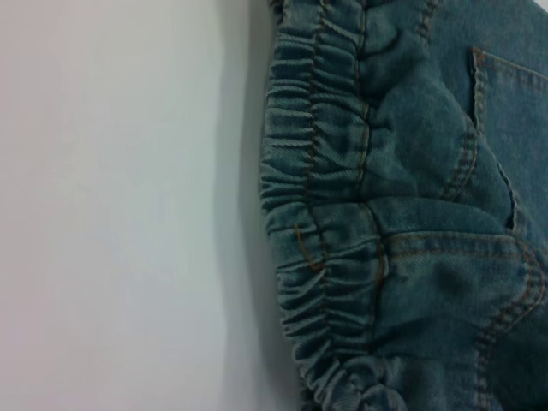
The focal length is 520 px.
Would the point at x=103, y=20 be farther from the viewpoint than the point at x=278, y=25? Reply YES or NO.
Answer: NO.
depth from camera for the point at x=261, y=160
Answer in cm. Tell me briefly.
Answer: Approximately 21.0 centimetres.
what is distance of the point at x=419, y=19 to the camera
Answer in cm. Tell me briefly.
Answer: 26.1 centimetres from the camera.
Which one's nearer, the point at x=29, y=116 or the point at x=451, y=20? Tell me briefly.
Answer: The point at x=29, y=116 is closer to the camera.
